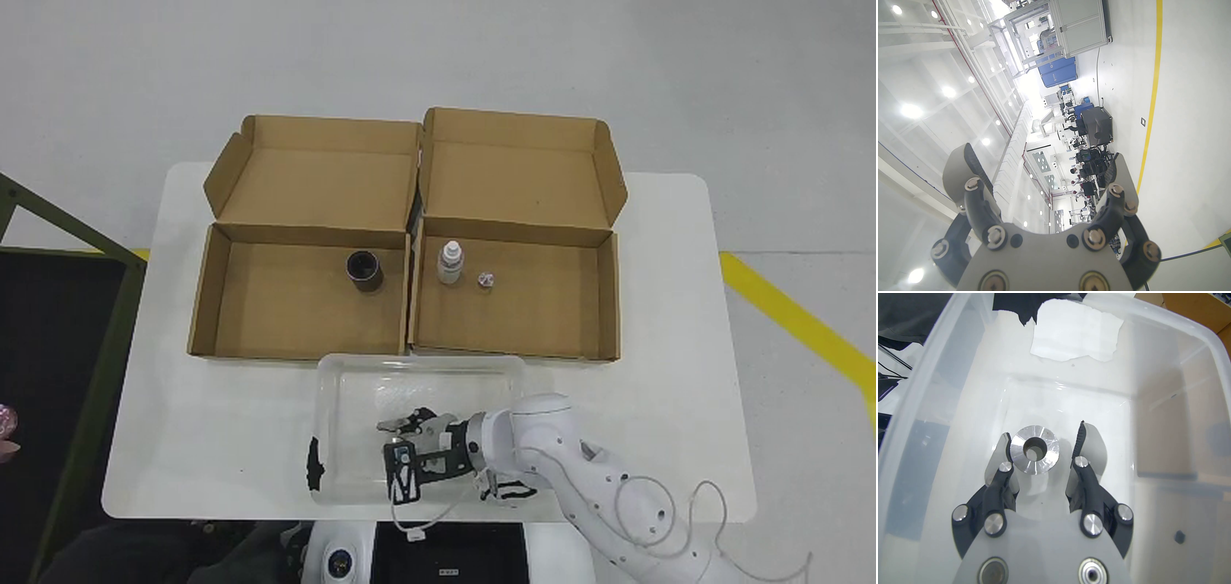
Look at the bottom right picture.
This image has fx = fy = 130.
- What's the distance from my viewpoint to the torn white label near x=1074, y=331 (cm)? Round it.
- Somewhere near 11 cm.
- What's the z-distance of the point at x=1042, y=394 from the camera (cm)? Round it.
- 17 cm, roughly.
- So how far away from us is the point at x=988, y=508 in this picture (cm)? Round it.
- It's roughly 6 cm from the lens.
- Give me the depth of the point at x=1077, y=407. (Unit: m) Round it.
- Around 0.17 m.
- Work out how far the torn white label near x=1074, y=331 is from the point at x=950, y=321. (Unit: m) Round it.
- About 0.09 m, straight-line.
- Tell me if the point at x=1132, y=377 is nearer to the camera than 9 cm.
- no
